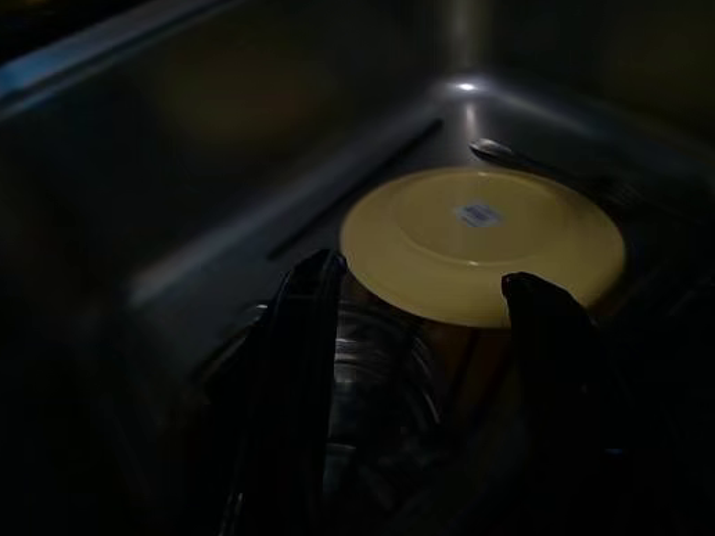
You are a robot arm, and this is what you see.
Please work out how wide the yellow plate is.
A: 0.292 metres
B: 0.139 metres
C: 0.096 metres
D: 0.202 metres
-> D
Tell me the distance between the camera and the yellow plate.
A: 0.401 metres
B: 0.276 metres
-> A
